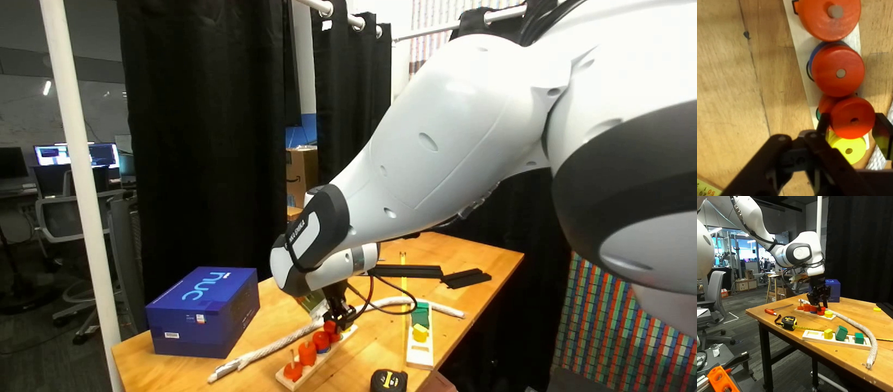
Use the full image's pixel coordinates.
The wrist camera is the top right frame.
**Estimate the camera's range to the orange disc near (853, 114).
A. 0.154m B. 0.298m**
A. 0.154m

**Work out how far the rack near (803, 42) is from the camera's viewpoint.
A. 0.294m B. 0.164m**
B. 0.164m

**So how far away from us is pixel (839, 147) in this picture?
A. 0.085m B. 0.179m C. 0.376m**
B. 0.179m

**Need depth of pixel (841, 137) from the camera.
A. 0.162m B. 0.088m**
A. 0.162m

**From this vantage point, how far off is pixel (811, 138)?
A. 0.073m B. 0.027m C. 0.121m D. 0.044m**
C. 0.121m

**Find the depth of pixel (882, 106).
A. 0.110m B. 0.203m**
B. 0.203m

